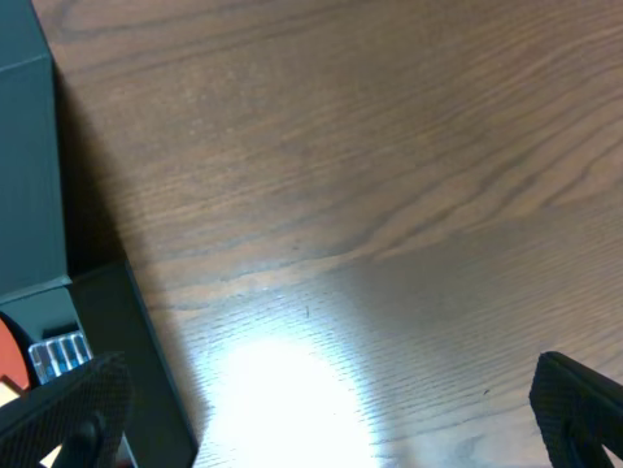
The image puts pixel <274, 424> at a depth of 367 mm.
Measured from the camera, pixel <519, 78> is 324 mm away.
Pixel <342, 280> and pixel <319, 217> sit about 55 mm from each other.
